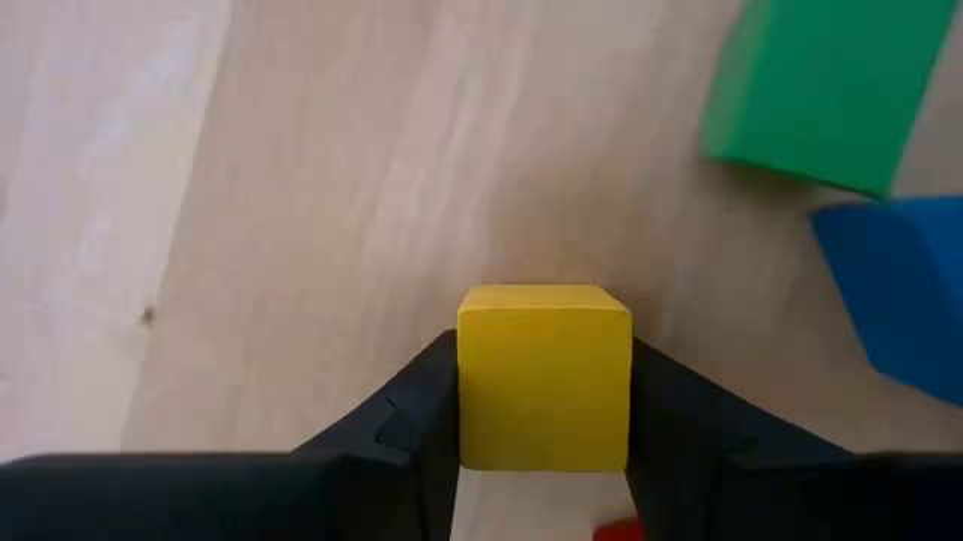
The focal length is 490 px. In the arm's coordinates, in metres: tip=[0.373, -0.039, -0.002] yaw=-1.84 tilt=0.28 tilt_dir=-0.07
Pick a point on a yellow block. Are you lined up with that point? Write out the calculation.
Yellow block: pixel (543, 374)
Going straight down, the gripper lands at: (530, 360)
Offset right in the image: about 0.002 m
Offset up in the image: about 0.005 m, after correcting for the viewing angle (in raw pixels, the point is below the landing spot)
Image right, in the arm's axes = (cos(yaw), sin(yaw)) = (cos(-1.84), sin(-1.84)) = (-0.266, -0.964)
Image up, in the arm's axes = (-sin(yaw), cos(yaw)) = (0.964, -0.266)
Move = offset right * image right + offset up * image up = 0.002 * (-0.266, -0.964) + 0.005 * (0.964, -0.266) = (0.004, -0.003) m
Target = tip + move = (0.373, -0.039) + (0.004, -0.003) = (0.377, -0.042) m
Distance to move = sqrt(0.004^2 + (-0.003)^2) = 0.005 m
Lined up (within 0.02 m)? 0.005 < 0.02, so yes
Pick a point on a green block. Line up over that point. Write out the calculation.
Green block: pixel (820, 90)
Going straight down, the gripper lands at: (530, 360)
Offset right in the image: about 0.048 m
Offset up in the image: about 0.052 m
Image right, in the arm's axes = (cos(yaw), sin(yaw)) = (cos(-1.84), sin(-1.84)) = (-0.266, -0.964)
Image up, in the arm's axes = (-sin(yaw), cos(yaw)) = (0.964, -0.266)
Move = offset right * image right + offset up * image up = 0.048 * (-0.266, -0.964) + 0.052 * (0.964, -0.266) = (0.037, -0.060) m
Target = tip + move = (0.373, -0.039) + (0.037, -0.060) = (0.410, -0.099) m
Distance to move = sqrt(0.037^2 + (-0.060)^2) = 0.070 m
Lined up before moving (within 0.02 m)? 0.070 >= 0.02, so no
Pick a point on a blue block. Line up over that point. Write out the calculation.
Blue block: pixel (903, 293)
Going straight down, the gripper lands at: (530, 360)
Offset right in the image: about 0.065 m
Offset up in the image: about 0.018 m
Image right, in the arm's axes = (cos(yaw), sin(yaw)) = (cos(-1.84), sin(-1.84)) = (-0.266, -0.964)
Image up, in the arm's axes = (-sin(yaw), cos(yaw)) = (0.964, -0.266)
Move = offset right * image right + offset up * image up = 0.065 * (-0.266, -0.964) + 0.018 * (0.964, -0.266) = (0.000, -0.067) m
Target = tip + move = (0.373, -0.039) + (0.000, -0.067) = (0.373, -0.106) m
Distance to move = sqrt(0.000^2 + (-0.067)^2) = 0.067 m
Lined up before moving (within 0.02 m)? 0.067 >= 0.02, so no
